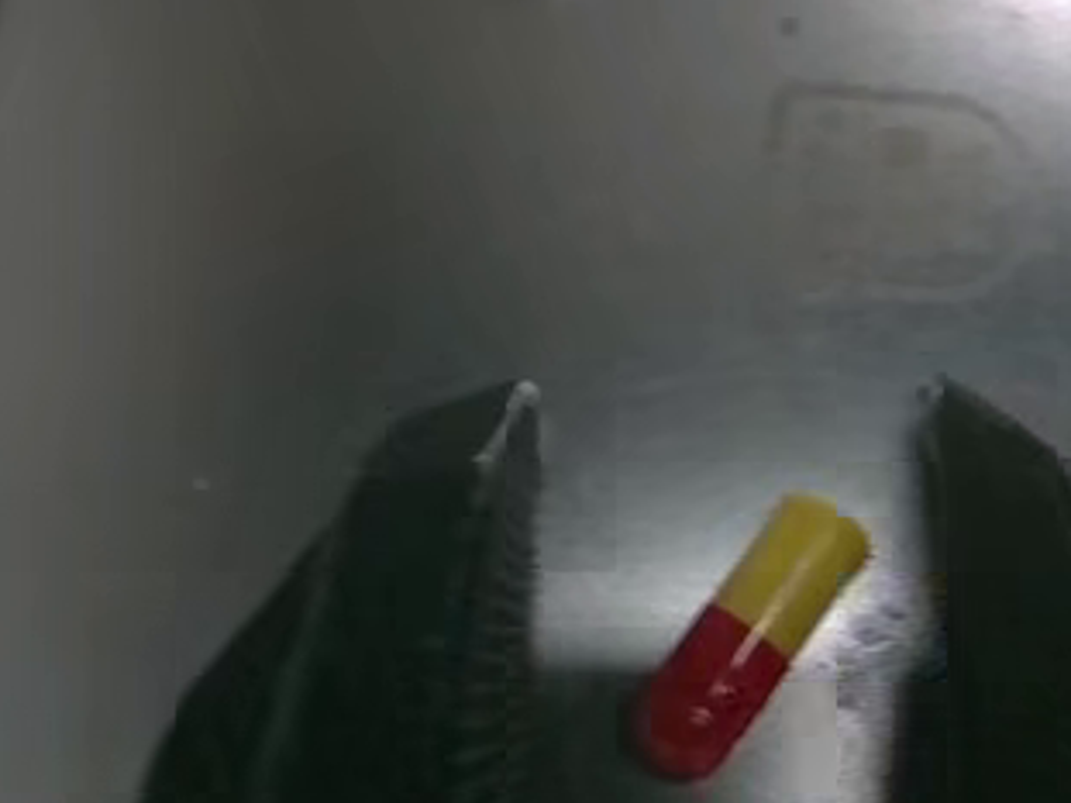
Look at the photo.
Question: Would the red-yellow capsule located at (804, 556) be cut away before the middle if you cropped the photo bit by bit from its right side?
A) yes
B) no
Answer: A

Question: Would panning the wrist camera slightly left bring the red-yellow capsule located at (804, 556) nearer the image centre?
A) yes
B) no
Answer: B

